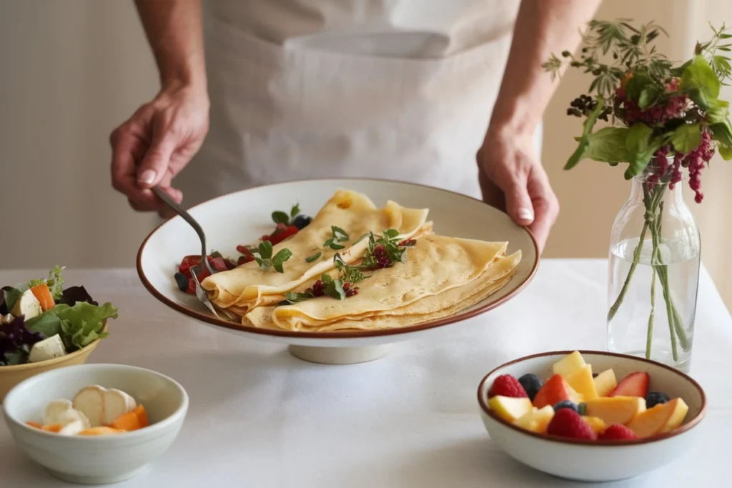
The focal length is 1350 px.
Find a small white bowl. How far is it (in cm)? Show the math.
Pixel: (595, 451)
Opposite edges: (487, 425), (702, 419)
Size in pixels = √((702 − 487)² + (425 − 419)²) = 215 px
Real size ≈ 14.5 cm
Distance from the camera = focal length × real size / size in pixels = 1350 × 14.5 / 215 = 91.0 cm
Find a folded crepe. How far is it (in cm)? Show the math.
Pixel: (404, 290)
Opposite edges: (244, 323), (519, 256)
Size in pixels = √((519 − 244)² + (323 − 256)²) = 283 px
Real size ≈ 23.2 cm
Distance from the camera = focal length × real size / size in pixels = 1350 × 23.2 / 283 = 110.7 cm
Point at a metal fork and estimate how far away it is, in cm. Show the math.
Pixel: (204, 246)
Opposite edges: (158, 186), (219, 318)
Size in pixels = √((219 − 158)² + (318 − 186)²) = 145 px
Real size ≈ 12.8 cm
Distance from the camera = focal length × real size / size in pixels = 1350 × 12.8 / 145 = 119.2 cm
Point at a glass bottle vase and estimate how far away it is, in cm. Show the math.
Pixel: (654, 274)
Opposite edges: (653, 169), (653, 359)
Size in pixels = 359 − 169 = 190 px
Real size ≈ 14.9 cm
Distance from the camera = focal length × real size / size in pixels = 1350 × 14.9 / 190 = 105.9 cm
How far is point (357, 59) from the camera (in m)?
1.487
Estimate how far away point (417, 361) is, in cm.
111.4
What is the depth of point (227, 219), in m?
1.259
